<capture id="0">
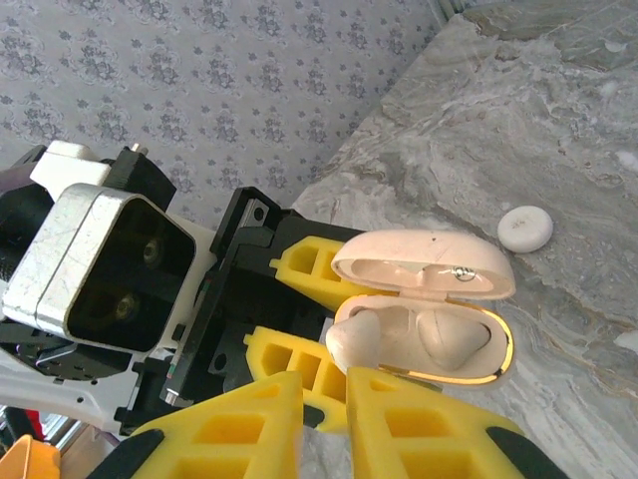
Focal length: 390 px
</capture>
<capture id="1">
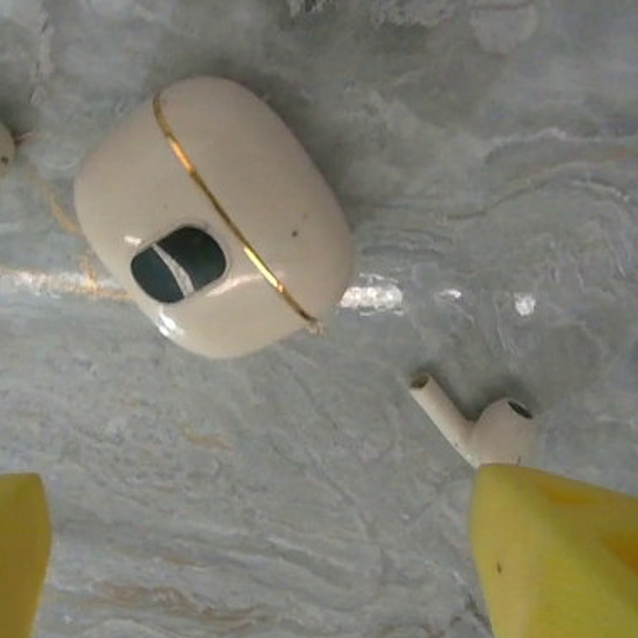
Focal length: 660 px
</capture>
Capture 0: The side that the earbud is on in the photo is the right.
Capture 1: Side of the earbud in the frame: right.
